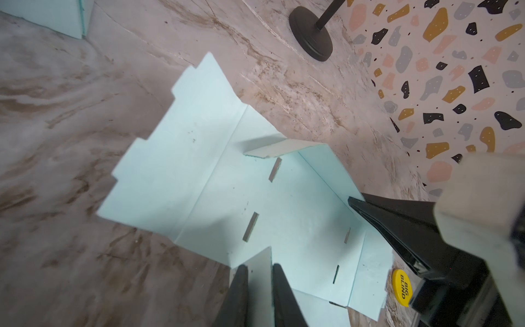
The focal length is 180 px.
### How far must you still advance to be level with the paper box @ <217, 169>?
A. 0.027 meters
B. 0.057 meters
B. 0.057 meters

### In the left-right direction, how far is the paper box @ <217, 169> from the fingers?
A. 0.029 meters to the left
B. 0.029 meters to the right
A. 0.029 meters to the left

